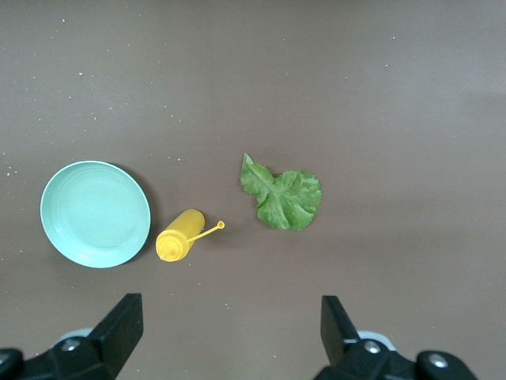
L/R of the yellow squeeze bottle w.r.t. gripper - left
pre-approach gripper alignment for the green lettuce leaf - right: 7.6 centimeters; up: 0.3 centimeters
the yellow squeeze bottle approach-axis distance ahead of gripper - 25.8 centimeters
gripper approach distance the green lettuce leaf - 39.5 centimeters
